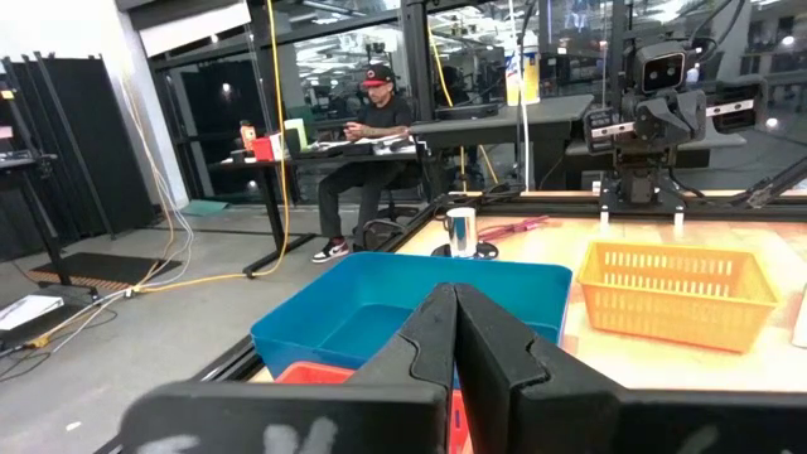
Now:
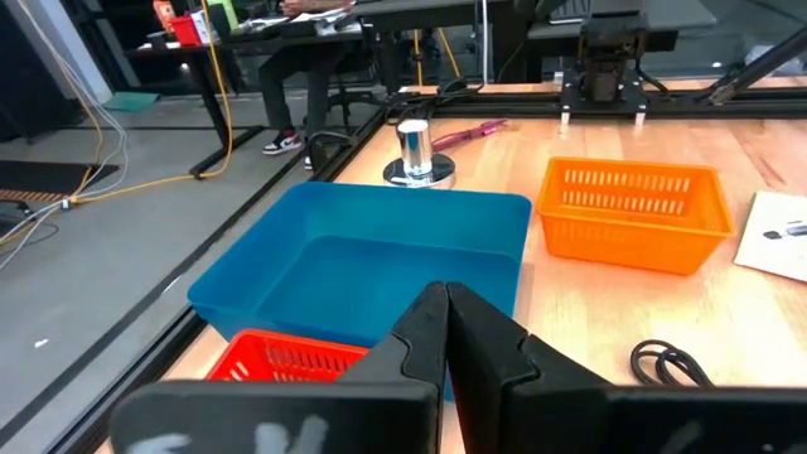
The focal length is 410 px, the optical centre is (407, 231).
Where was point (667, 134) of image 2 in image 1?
[708, 232]
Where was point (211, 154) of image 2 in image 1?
[265, 256]
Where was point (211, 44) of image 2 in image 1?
[282, 160]
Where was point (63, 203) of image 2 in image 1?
[127, 292]
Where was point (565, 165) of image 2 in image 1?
[605, 248]
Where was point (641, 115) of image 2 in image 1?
[679, 215]
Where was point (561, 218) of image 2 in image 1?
[602, 287]
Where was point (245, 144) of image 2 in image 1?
[297, 248]
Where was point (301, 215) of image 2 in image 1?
[354, 281]
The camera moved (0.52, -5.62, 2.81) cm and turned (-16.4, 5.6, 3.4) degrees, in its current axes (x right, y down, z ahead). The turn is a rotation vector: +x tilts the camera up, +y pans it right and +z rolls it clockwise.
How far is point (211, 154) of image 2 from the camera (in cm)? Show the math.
In image 1: (265, 256)
Lens distortion: small
Corrected for the turn = (265, 256) rotated by (16.4, -5.6, -3.4) degrees = (213, 146)
Disparity in y = 146 - 154 = -8 px, too small to triangulate
Depth ≈ 284.1 cm
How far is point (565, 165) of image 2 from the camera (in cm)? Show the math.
In image 1: (605, 248)
Lens distortion: small
Corrected for the turn = (605, 248) rotated by (16.4, -5.6, -3.4) degrees = (560, 120)
Disparity in y = 120 - 165 = -45 px
Pixels from centre = 120 - 231 = -111 px
Depth = (focal length * move down - pixels from centre * move ahead) / disparity = (410 * (-5.62) - (-111) * 2.81) / (-45) = (-2304.2 - (-311.91)) / (-45) = -1992.29 / (-45) = 44.3 cm
